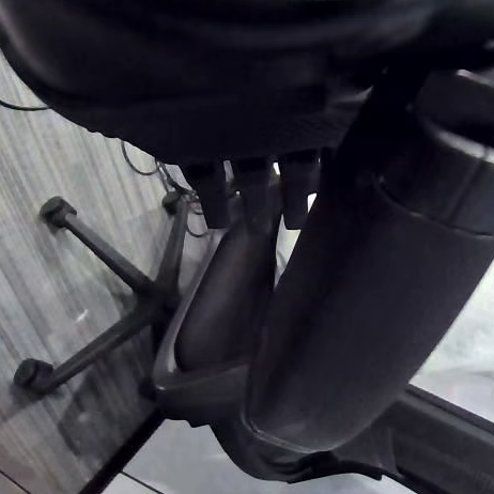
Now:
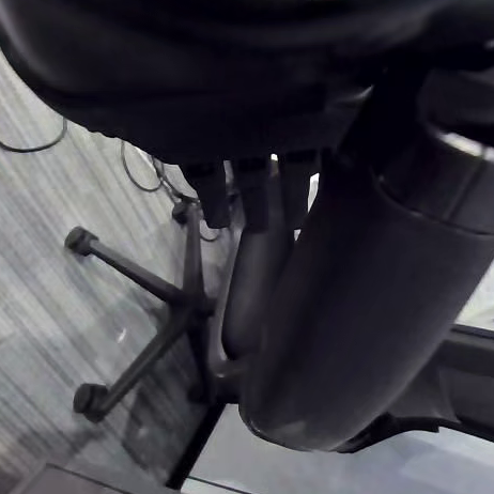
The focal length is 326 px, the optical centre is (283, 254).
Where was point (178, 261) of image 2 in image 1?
[158, 250]
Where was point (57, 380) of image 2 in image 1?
[1, 349]
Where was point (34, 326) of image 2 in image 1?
out of view
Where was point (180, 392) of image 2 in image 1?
[131, 384]
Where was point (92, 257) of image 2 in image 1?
[66, 230]
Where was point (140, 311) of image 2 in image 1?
[107, 294]
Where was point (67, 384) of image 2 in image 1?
[12, 355]
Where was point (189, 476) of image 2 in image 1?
[122, 471]
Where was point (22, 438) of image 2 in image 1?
out of view
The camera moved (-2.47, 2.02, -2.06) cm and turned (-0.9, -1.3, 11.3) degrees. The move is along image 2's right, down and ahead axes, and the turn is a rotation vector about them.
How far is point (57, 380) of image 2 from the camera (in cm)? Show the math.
In image 1: (1, 349)
Lens distortion: small
Without the rotation = (1, 349) rotated by (0.9, 1.3, -11.3) degrees = (38, 393)
Shift in x = 38 - 57 = -19 px
Pixels from centre = 38 - 283 = -245 px
Depth = (focal length * move right - pixels from centre * move ahead) / shift = (326 * (-2.47) - (-245) * (-2.06)) / (-19) = (-805.22 - 504.7) / (-19) = -1309.92 / (-19) = 68.9 cm
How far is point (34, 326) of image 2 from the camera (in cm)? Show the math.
In image 1: out of view, so can't triangulate
Estimated depth ~ 66.2 cm
